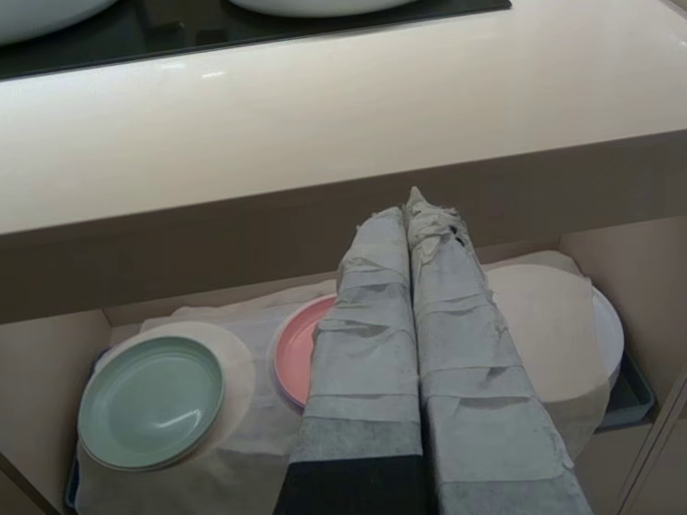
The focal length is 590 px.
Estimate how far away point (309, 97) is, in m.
0.53
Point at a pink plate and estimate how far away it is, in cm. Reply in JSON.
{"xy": [295, 337], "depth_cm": 84.0}
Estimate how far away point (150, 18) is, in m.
0.70
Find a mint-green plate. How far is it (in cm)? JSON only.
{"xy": [151, 404], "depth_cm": 78.7}
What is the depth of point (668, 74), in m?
0.51
